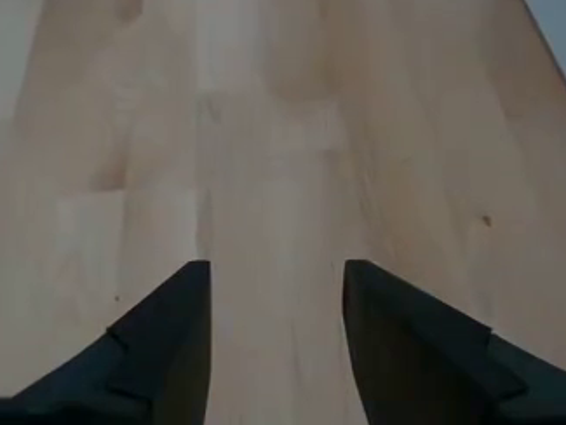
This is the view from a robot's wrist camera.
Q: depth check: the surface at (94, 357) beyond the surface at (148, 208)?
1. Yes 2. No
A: 2
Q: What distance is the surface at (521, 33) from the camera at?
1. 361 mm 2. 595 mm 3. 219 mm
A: 1
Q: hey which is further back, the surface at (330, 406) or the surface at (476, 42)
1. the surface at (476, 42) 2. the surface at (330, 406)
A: 1
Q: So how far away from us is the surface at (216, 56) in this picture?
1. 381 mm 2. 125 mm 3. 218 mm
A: 1
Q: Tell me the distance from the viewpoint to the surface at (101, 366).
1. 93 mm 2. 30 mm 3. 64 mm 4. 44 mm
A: 3
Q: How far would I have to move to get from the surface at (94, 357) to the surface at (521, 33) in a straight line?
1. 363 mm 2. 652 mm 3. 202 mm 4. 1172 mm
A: 1
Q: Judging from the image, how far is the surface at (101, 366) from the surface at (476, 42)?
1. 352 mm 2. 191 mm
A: 1
